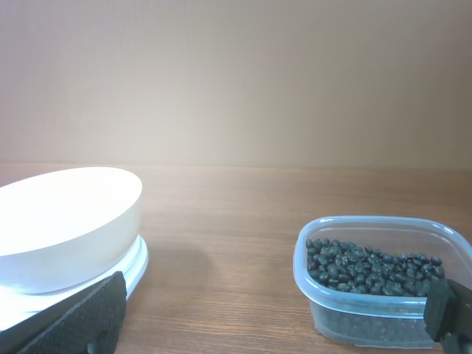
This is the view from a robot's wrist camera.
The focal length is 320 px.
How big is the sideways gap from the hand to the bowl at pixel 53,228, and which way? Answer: Left by 27.1 cm.
